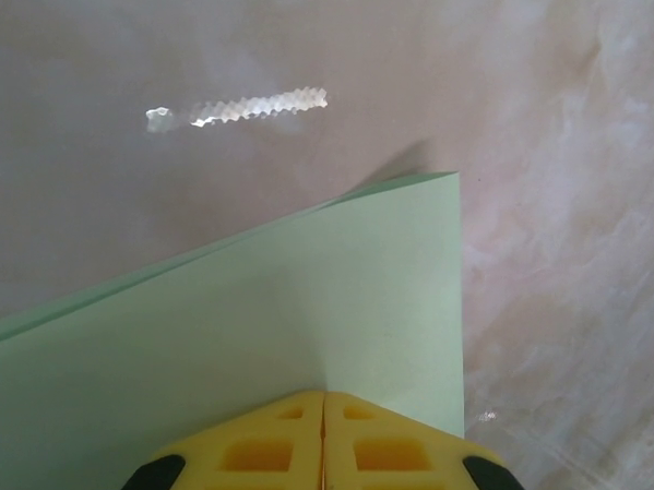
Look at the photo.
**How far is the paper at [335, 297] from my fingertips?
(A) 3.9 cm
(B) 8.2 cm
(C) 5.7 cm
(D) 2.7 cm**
(D)

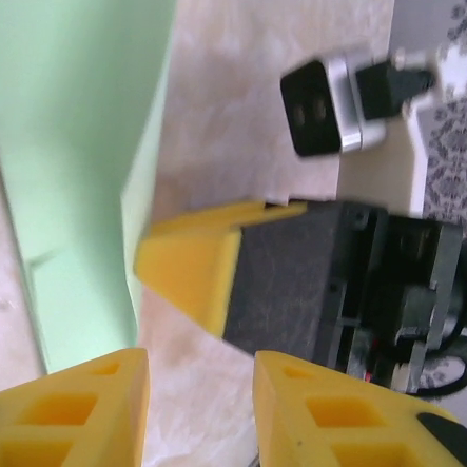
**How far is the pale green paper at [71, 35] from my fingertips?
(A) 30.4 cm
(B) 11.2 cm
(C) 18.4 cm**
(B)

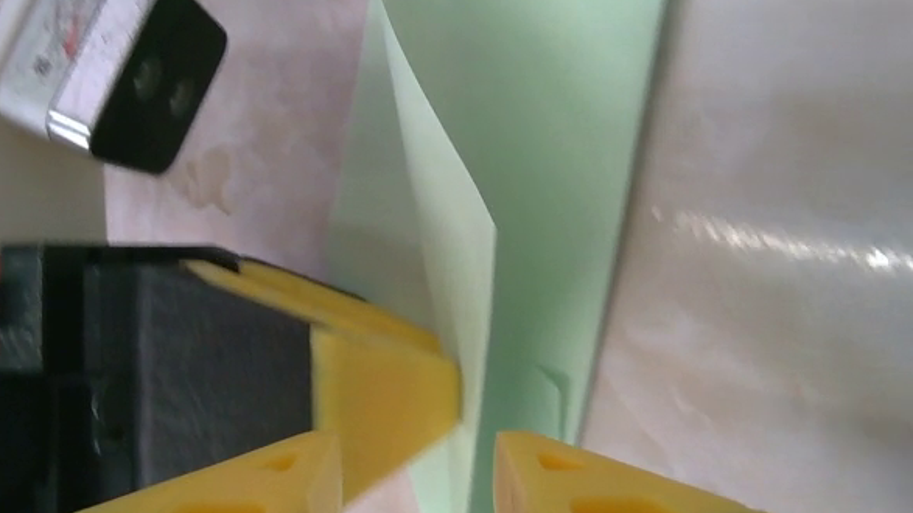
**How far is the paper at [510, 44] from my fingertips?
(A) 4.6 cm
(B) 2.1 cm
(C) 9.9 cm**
(C)

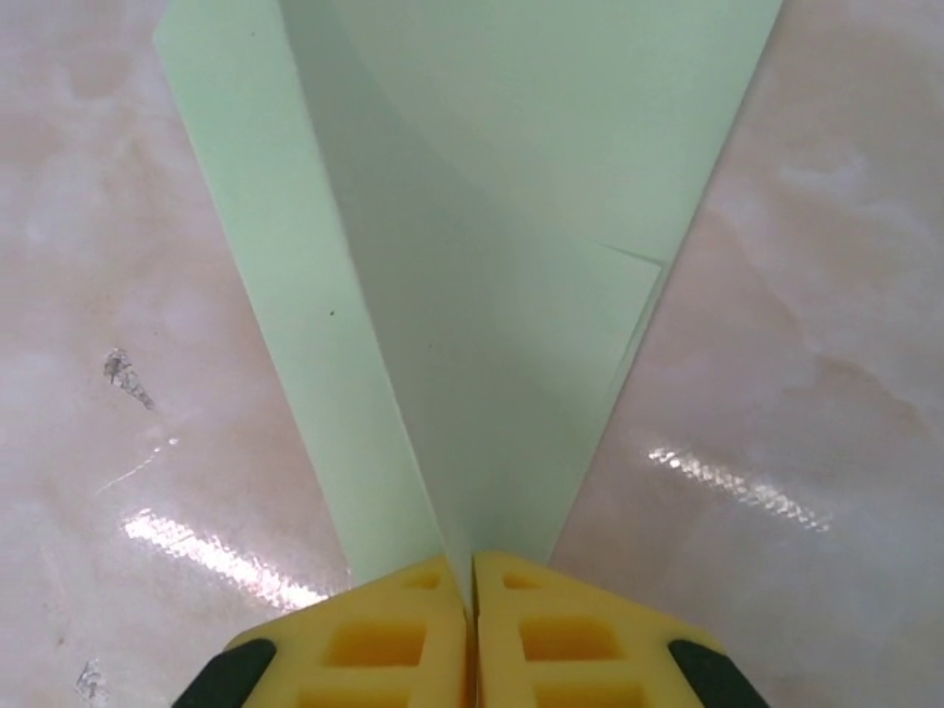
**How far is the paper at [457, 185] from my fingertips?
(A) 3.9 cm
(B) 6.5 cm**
(B)

